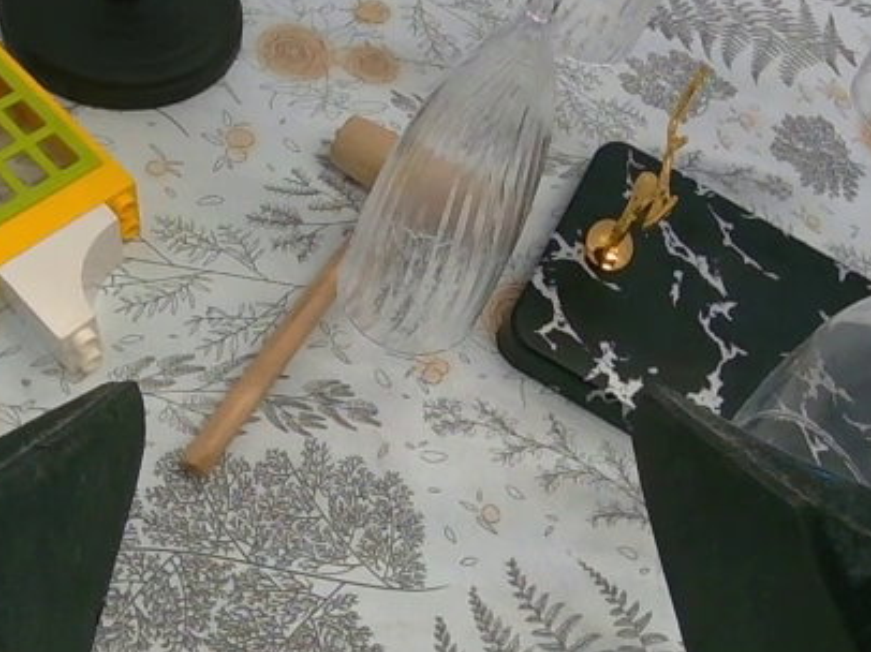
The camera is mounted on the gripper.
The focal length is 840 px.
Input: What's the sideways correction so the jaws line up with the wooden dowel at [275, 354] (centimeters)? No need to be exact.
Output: left by 5 cm
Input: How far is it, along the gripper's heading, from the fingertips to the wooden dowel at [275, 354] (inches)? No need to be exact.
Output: 5 in
